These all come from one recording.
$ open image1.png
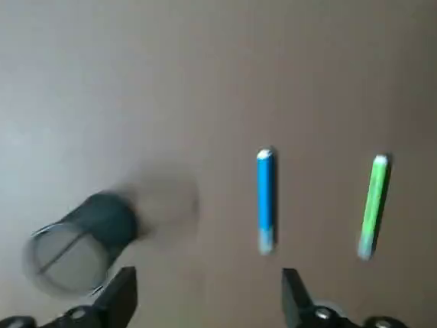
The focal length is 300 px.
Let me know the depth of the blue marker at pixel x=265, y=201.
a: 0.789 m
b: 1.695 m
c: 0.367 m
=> c
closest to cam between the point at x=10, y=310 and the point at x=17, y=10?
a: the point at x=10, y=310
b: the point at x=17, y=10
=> b
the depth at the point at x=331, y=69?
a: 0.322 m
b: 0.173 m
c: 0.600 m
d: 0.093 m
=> a
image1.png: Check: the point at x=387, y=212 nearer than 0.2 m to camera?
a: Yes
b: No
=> b
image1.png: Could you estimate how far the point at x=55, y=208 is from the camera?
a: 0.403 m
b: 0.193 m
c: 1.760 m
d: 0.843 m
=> a
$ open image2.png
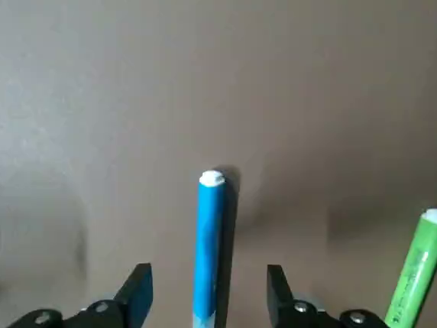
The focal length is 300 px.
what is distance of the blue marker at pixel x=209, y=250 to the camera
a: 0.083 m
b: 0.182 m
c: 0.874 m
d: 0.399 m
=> b
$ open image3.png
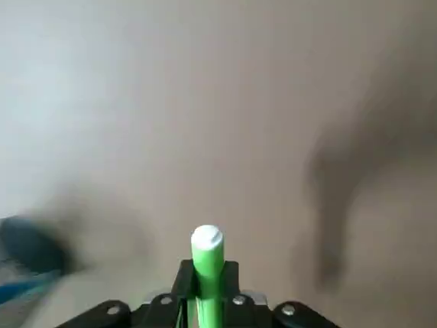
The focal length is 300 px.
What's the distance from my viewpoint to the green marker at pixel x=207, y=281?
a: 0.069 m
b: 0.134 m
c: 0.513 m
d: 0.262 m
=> b
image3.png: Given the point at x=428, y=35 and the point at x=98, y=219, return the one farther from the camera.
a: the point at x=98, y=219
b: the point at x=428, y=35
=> a
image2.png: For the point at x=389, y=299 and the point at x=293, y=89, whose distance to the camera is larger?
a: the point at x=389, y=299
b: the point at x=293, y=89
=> a
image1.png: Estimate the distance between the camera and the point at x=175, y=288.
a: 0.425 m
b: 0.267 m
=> a
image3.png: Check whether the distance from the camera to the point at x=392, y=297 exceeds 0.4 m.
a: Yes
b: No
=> b
